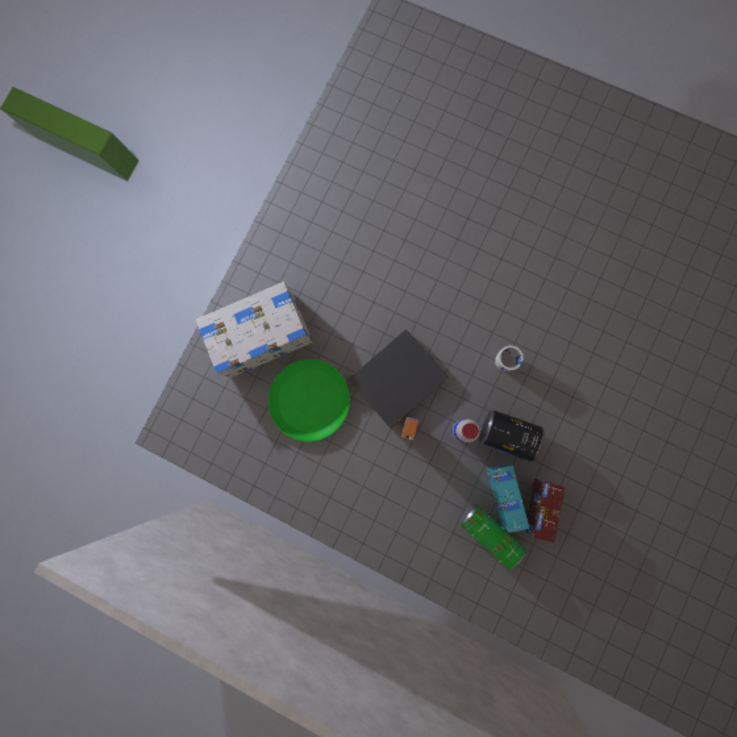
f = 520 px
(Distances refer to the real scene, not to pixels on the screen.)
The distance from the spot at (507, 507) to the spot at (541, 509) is 6 centimetres.
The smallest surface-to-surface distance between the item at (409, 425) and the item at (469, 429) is 8 centimetres.
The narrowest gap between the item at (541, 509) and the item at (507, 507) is 1 centimetre.
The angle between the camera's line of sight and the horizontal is 83°.
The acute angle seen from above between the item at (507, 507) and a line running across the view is 77°.
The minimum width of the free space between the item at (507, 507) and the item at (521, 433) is 2 centimetres.
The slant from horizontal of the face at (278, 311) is 0°.
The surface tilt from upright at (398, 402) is 90°.
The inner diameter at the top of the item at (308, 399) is 17 centimetres.
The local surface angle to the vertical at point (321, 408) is 90°.
